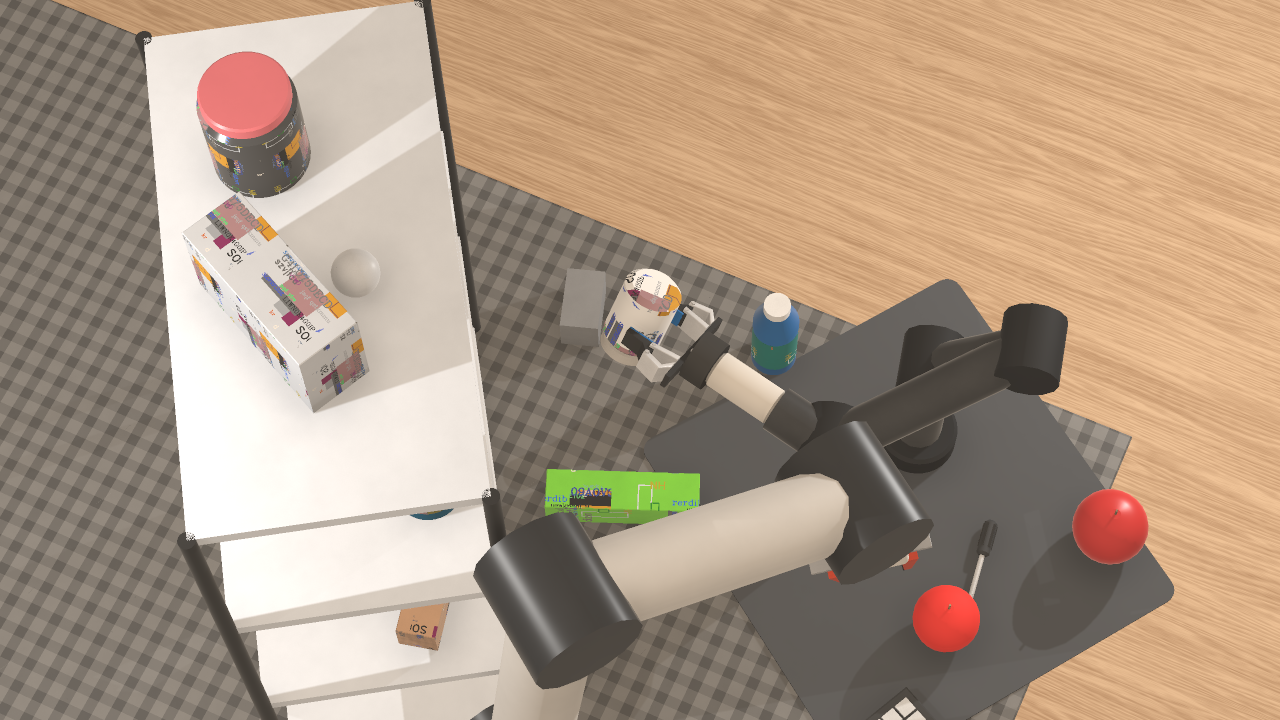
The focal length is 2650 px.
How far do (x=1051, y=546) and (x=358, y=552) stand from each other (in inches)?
34.21

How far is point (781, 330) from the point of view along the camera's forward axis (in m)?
2.940

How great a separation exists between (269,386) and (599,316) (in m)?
0.795

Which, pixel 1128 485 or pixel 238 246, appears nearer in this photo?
pixel 238 246

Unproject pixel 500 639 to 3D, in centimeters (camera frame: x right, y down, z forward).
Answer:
(-14.0, 28.0, 265.1)

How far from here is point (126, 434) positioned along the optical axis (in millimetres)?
3012

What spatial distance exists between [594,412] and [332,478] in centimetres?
81.0

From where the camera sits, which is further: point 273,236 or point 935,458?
point 935,458

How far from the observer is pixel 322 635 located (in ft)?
8.709

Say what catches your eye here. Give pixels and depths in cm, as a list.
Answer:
- screwdriver [983,549]: 292.2 cm
- box [620,494]: 292.6 cm

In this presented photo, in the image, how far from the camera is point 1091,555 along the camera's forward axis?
289.3cm

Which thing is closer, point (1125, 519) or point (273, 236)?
point (273, 236)

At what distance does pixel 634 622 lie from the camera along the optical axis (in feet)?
7.388

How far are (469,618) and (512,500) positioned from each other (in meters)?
0.330

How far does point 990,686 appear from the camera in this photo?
9.423 feet

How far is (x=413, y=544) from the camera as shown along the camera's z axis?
8.045 ft

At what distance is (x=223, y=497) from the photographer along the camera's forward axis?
7.315ft

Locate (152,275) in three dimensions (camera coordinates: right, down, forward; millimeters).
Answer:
(-570, -99, 3097)
